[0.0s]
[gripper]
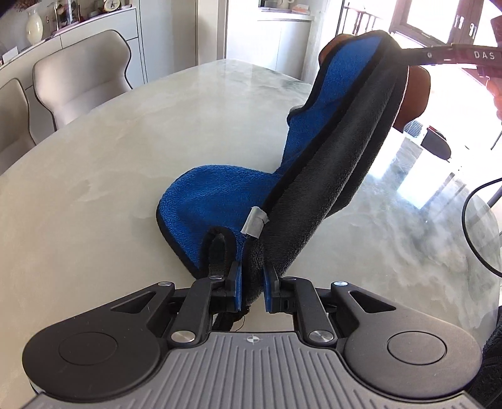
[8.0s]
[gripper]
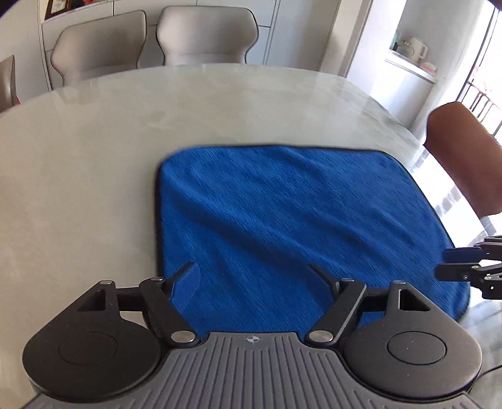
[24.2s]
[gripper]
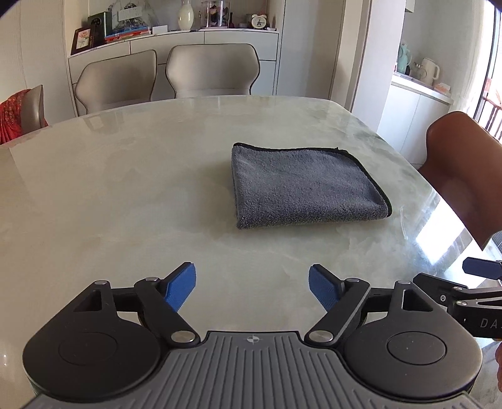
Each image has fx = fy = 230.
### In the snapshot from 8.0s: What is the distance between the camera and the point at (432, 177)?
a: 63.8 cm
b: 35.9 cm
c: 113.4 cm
b

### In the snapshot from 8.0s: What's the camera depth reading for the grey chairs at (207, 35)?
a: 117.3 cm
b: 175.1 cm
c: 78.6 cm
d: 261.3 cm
c

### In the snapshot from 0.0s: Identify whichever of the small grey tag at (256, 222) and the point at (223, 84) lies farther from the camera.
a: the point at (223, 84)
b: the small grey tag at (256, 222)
a

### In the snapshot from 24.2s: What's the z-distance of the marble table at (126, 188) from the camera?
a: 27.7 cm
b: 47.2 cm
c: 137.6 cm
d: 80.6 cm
a

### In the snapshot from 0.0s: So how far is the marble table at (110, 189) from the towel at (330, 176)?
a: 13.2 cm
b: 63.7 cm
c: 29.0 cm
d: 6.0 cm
c

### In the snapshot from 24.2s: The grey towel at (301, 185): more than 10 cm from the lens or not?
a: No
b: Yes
b

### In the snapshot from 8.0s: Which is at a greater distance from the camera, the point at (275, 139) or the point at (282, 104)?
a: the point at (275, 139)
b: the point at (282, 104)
b

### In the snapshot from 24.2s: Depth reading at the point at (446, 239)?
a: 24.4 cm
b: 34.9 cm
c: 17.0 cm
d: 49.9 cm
a

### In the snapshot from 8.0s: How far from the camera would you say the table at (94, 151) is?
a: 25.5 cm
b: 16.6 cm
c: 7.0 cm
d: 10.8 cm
a

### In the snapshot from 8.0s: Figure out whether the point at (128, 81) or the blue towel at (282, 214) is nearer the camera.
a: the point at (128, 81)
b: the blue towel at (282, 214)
b

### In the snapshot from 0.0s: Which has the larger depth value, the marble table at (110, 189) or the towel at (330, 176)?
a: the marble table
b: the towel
a

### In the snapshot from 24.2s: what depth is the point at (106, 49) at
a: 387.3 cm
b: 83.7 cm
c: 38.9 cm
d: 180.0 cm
b

